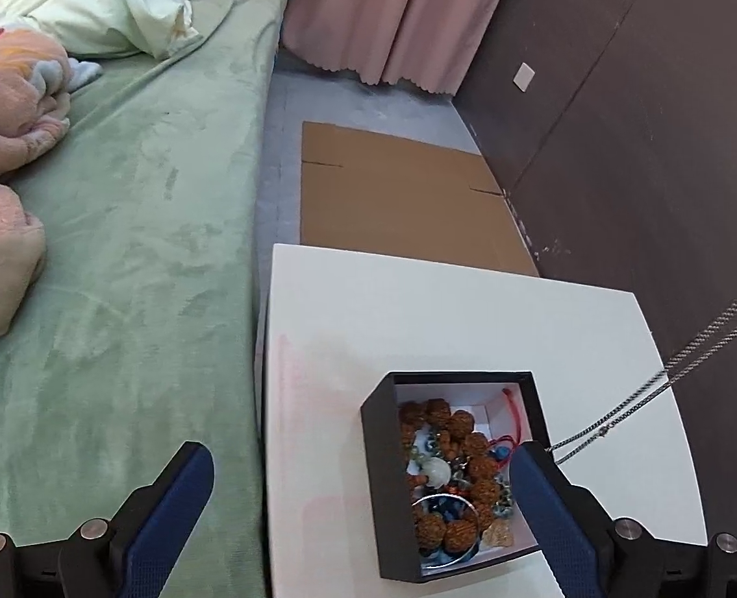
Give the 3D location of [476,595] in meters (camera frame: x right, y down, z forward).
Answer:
(0.073, 0.192, 0.202)

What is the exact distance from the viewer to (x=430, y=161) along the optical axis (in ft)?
4.26

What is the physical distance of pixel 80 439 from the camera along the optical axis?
0.622ft

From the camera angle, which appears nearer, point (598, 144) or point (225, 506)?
point (225, 506)

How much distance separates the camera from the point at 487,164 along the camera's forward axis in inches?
55.20

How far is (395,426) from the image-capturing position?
202mm

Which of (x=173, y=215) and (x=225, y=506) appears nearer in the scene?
(x=225, y=506)

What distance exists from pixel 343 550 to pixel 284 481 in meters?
0.06

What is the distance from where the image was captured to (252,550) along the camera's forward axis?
191 millimetres

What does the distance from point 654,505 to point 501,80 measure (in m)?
1.46

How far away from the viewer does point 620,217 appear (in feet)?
2.68

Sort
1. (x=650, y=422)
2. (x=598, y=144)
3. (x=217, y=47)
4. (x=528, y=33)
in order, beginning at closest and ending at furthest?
(x=650, y=422), (x=217, y=47), (x=598, y=144), (x=528, y=33)

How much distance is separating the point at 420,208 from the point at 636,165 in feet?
2.01

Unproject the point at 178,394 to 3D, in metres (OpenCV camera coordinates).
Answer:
(-0.122, 0.060, 0.231)

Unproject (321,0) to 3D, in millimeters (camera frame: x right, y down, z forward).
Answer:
(-160, -1095, 1152)

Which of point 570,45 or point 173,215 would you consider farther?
point 570,45

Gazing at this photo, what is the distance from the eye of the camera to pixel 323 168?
44.08 inches

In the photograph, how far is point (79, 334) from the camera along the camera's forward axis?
22.6 centimetres

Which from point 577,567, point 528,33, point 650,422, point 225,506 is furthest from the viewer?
point 528,33

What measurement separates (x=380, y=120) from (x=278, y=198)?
2.038 feet

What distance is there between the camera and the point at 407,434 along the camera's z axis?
0.24 meters

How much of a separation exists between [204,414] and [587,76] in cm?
120.6

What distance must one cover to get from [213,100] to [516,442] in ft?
1.65
